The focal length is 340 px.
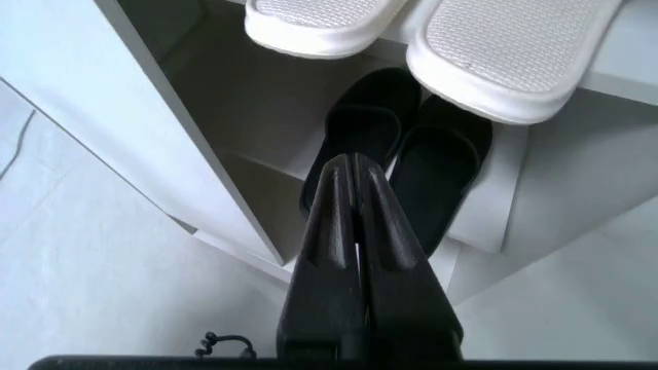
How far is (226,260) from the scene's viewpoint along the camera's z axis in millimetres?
700

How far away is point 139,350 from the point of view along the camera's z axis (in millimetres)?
662

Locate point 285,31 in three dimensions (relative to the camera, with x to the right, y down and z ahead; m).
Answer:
(-0.024, -0.085, 0.187)

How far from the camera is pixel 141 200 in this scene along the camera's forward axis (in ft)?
2.661

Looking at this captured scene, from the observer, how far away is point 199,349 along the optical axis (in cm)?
63.2

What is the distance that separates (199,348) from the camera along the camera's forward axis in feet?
2.073

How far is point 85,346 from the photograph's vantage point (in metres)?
0.660

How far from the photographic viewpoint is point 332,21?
0.182 metres

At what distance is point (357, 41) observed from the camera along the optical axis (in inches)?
7.30

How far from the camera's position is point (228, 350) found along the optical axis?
63.0cm
